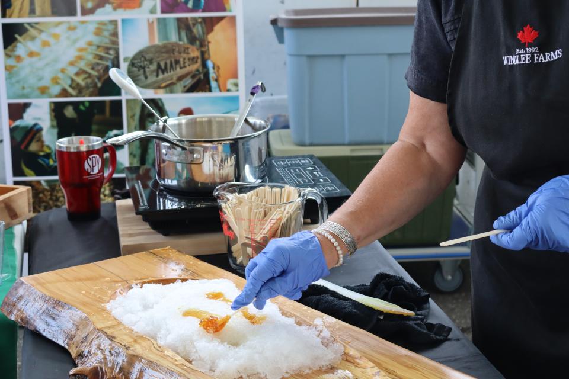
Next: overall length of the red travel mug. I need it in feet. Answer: About 0.5 feet.
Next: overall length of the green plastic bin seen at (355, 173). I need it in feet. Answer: About 2.0 feet.
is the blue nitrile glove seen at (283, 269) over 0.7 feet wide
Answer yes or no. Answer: No.
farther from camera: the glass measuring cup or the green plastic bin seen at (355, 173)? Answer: The green plastic bin.
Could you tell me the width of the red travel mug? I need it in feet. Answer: About 0.4 feet.
